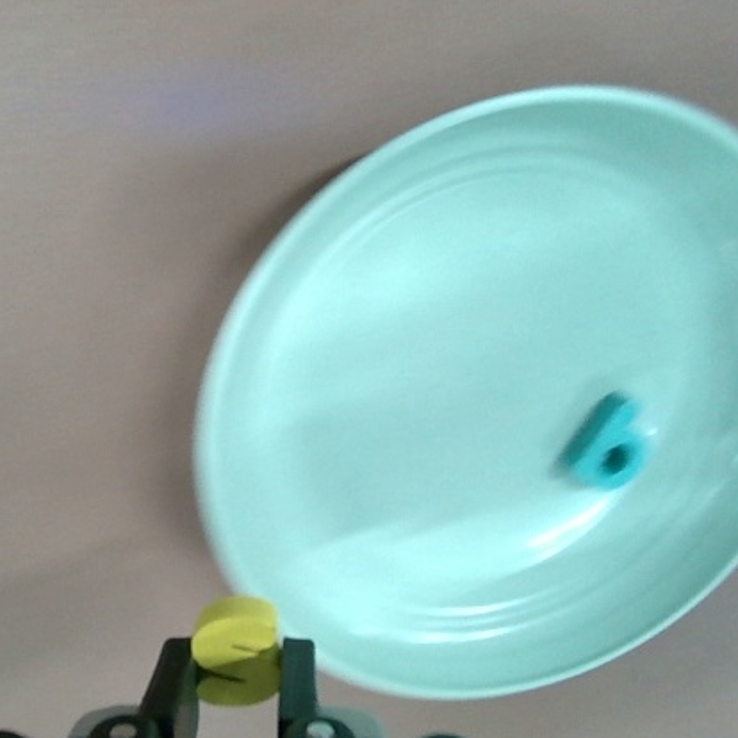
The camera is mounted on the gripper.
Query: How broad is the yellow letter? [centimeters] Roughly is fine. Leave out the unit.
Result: 2
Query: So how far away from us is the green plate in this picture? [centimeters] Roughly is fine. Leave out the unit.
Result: 22
